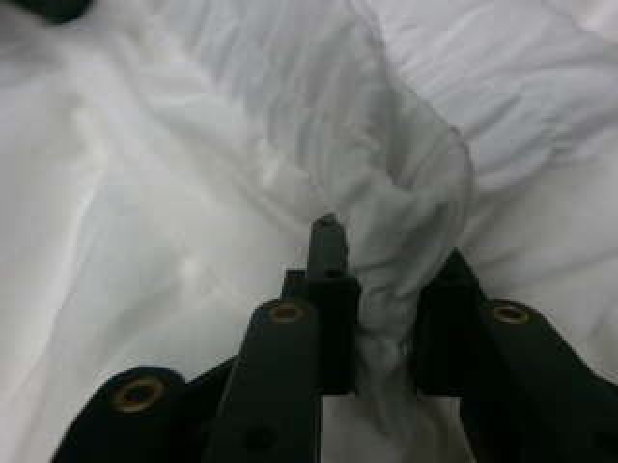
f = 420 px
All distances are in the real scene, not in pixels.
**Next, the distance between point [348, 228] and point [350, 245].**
0.3 centimetres

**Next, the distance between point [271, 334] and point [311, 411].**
1.6 centimetres

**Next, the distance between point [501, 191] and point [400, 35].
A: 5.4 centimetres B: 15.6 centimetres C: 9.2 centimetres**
C

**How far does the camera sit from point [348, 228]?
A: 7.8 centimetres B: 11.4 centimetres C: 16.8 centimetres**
A

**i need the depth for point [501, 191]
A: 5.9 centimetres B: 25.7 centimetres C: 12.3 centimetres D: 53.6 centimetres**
C

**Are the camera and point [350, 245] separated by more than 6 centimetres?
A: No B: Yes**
B

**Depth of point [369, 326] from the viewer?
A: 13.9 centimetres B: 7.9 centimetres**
B

